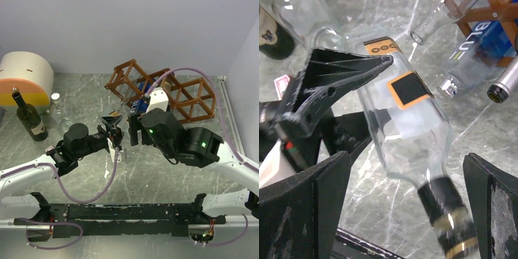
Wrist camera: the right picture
| camera-to-surface at (322, 35) distance | 507 millimeters |
| camera-to-blue bottle at (475, 48) distance | 379 millimeters |
| camera-to-surface at (271, 222) distance | 75 millimeters |
| camera-to-surface at (314, 13) distance | 446 millimeters |
